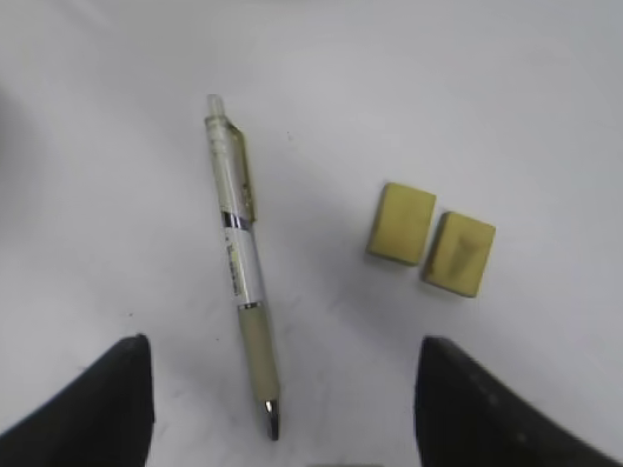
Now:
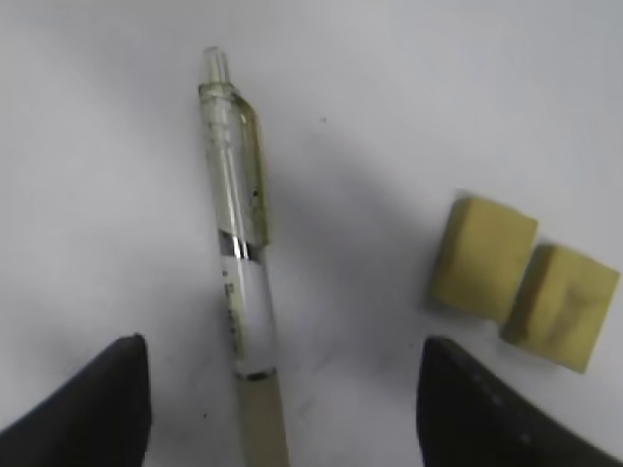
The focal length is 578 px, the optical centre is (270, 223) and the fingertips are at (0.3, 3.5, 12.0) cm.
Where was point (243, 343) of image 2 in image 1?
[240, 284]
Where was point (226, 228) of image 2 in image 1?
[226, 209]
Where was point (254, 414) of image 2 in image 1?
[250, 330]
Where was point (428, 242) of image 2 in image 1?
[365, 215]
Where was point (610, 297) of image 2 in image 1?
[490, 244]
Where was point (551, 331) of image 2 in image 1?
[450, 269]
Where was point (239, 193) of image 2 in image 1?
[234, 186]
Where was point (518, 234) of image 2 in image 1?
[424, 205]
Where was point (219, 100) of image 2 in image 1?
[218, 126]
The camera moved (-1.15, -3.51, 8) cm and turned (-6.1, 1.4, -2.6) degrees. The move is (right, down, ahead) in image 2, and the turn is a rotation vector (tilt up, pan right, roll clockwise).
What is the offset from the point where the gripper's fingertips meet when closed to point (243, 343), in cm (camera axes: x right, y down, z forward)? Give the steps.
Match in image 1: (240, 284)
Lens distortion: small
Without the rotation = (240, 284) rotated by (6.1, -1.4, 2.6) degrees = (225, 221)
Disparity in y = 221 - 343 = -122 px
Pixels from centre = 221 - 223 = -2 px
Depth = (focal length * move down - pixels from centre * move ahead) / disparity = (578 * (-3.51) - (-2) * 8) / (-122) = (-2028.78 - (-16)) / (-122) = -2012.78 / (-122) = 16.5 cm
Right of the camera = (x - centre x) * depth / focal length = (243 - 270) * 16.5 / 578 = -0.8 cm
Down from the camera = (y - centre y) * depth / focal length = (343 - 223) * 16.5 / 578 = 3.4 cm
From the fingertips = (right, down, depth) - fingertips = (-0.8, 3.4, 16.5) - (0.3, 3.5, 12.0) = (-1.1, -0.1, 4.5) cm
Would the fingertips close on that exact spot? no
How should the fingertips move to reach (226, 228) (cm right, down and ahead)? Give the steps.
Match in image 1: (226, 209)
Lens distortion: small
Without the rotation = (226, 209) rotated by (6.1, -1.4, 2.6) degrees = (213, 145)
Disparity in y = 145 - 228 = -83 px
Pixels from centre = 145 - 223 = -78 px
Depth = (focal length * move down - pixels from centre * move ahead) / disparity = (578 * (-3.51) - (-78) * 8) / (-83) = (-2028.78 - (-624)) / (-83) = -1404.78 / (-83) = 16.9 cm
Right of the camera = (x - centre x) * depth / focal length = (226 - 270) * 16.9 / 578 = -1.3 cm
Down from the camera = (y - centre y) * depth / focal length = (228 - 223) * 16.9 / 578 = 0.1 cm
From the fingertips = (right, down, depth) - fingertips = (-1.3, 0.1, 16.9) - (0.3, 3.5, 12.0) = (-1.6, -3.4, 4.9) cm
Would the fingertips close on that exact spot? no
